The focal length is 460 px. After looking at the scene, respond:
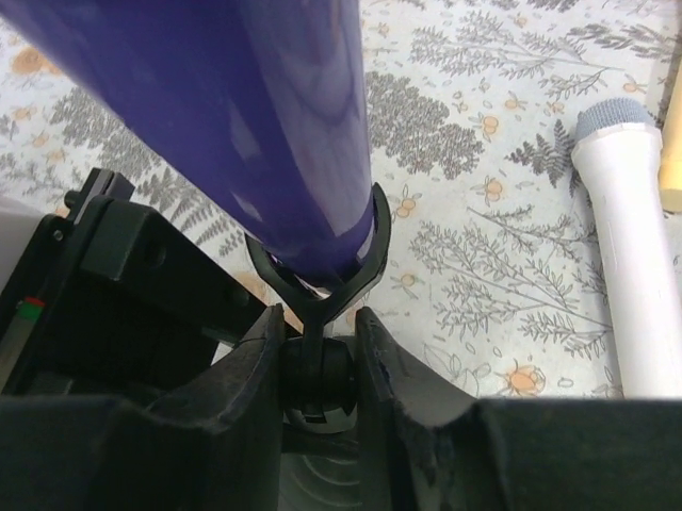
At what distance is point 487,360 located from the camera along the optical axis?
273 millimetres

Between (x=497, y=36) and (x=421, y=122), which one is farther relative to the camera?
(x=497, y=36)

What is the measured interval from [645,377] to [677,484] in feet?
0.824

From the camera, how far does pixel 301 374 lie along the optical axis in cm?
12.8

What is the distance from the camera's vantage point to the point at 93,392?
4.32 inches

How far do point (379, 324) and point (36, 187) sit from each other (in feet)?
1.211

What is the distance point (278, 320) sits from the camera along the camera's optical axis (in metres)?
0.127

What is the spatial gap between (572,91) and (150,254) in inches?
13.94

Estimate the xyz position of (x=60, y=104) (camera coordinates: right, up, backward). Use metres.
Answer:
(-0.260, 0.140, -0.416)

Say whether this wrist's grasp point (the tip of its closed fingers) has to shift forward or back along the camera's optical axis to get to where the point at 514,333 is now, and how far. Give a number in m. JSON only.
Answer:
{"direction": "forward", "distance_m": 0.130}

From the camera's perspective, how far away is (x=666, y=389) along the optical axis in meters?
0.232

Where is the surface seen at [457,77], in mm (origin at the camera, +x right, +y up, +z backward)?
(94, 145, -378)

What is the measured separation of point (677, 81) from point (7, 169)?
1.729ft

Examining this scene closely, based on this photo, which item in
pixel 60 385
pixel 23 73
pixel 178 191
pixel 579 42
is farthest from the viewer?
pixel 23 73

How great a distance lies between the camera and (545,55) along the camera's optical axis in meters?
0.378

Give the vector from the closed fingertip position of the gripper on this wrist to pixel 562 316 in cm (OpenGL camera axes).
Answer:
(13.9, -1.7, -13.1)

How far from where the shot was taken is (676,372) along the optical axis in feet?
0.767

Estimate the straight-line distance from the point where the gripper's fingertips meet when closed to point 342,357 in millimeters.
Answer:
21

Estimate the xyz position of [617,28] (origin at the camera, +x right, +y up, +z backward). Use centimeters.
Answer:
(22.6, 18.6, -38.4)

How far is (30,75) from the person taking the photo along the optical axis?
441 mm

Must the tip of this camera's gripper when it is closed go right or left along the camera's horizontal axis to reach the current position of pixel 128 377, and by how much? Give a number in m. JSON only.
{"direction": "left", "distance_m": 0.054}

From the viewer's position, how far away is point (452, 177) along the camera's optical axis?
335 mm

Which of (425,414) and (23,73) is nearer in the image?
(425,414)

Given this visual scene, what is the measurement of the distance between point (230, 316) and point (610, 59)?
0.378m

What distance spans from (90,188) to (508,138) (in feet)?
0.985

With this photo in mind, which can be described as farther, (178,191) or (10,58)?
(10,58)

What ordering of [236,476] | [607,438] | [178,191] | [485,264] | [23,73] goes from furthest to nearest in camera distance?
1. [23,73]
2. [178,191]
3. [485,264]
4. [236,476]
5. [607,438]
